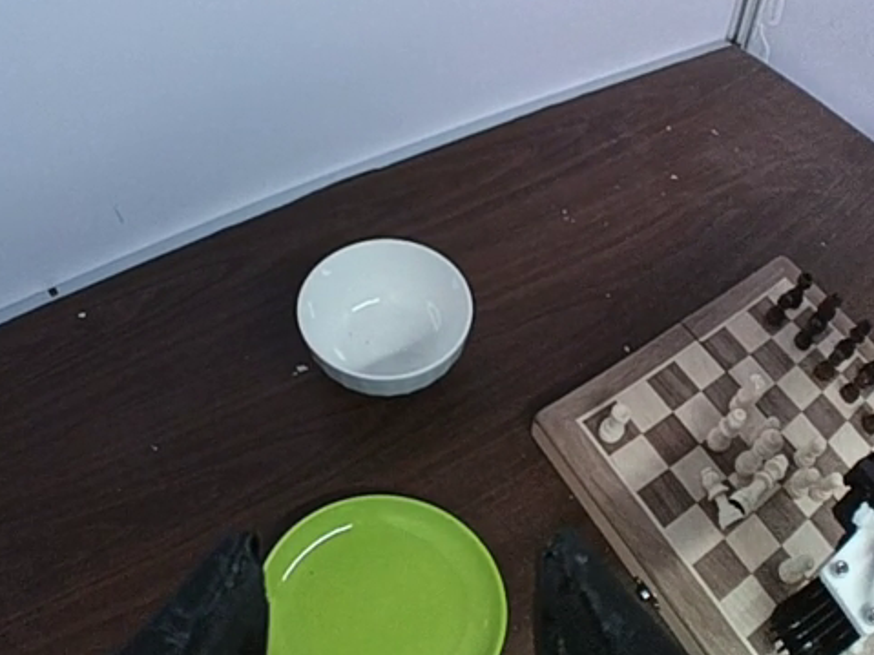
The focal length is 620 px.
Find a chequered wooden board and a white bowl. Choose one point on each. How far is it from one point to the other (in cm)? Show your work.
Chequered wooden board: at (679, 398), depth: about 39.3 cm
White bowl: at (384, 307), depth: about 46.0 cm
Offset across the image: about 21.8 cm
Depth offset = 46.0 - 39.3 = 6.7 cm
Total distance = sqrt(offset across the image^2 + depth offset^2) = sqrt(21.8^2 + 6.7^2) = 22.8 cm
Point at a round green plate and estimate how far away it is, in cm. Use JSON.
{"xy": [380, 579], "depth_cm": 34.0}
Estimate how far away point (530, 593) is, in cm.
33.5
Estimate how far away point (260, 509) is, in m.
0.38
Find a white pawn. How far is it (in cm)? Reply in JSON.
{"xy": [728, 426], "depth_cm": 36.8}
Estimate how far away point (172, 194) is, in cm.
54.7
